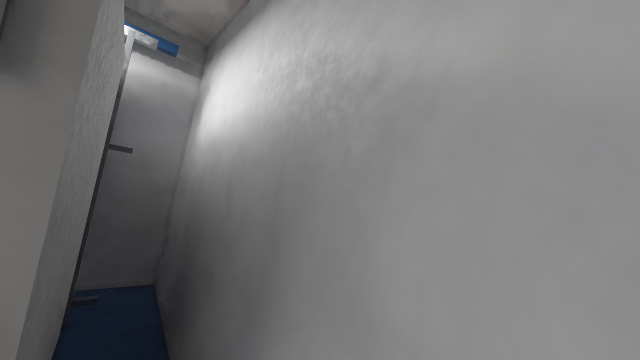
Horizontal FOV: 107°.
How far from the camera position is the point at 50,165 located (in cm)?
72.5

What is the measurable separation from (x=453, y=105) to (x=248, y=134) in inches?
51.64

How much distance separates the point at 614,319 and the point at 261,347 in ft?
3.708

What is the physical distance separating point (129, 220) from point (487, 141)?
3.645 metres

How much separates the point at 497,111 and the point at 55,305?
2.228 meters

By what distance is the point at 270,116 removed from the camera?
1.422 m

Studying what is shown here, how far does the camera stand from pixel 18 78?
668 mm

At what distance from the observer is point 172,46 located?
2721 millimetres

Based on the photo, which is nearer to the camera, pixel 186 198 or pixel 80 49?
pixel 80 49

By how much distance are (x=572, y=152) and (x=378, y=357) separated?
64.4cm

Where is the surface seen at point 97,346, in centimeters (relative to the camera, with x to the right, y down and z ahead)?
(-188.9, 141.3, 204.8)

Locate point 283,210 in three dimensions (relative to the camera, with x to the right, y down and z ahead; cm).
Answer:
(-17.2, 14.3, 113.4)

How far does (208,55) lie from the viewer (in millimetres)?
3165

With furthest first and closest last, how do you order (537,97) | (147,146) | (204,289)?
1. (147,146)
2. (204,289)
3. (537,97)

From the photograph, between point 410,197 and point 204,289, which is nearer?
point 410,197

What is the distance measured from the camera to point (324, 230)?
35.36 inches

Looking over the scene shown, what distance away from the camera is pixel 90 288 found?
2.781m

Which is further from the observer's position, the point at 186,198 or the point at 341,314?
the point at 186,198

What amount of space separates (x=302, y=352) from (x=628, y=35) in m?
1.148

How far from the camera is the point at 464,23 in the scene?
634 mm

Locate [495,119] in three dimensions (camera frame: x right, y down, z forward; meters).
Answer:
(0.394, -0.136, 0.541)

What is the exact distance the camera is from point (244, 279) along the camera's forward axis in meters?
1.305

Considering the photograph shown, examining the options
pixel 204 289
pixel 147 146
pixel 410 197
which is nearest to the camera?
pixel 410 197
